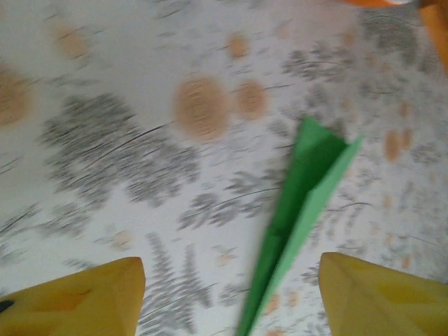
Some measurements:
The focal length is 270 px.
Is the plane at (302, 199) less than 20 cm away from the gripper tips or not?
yes

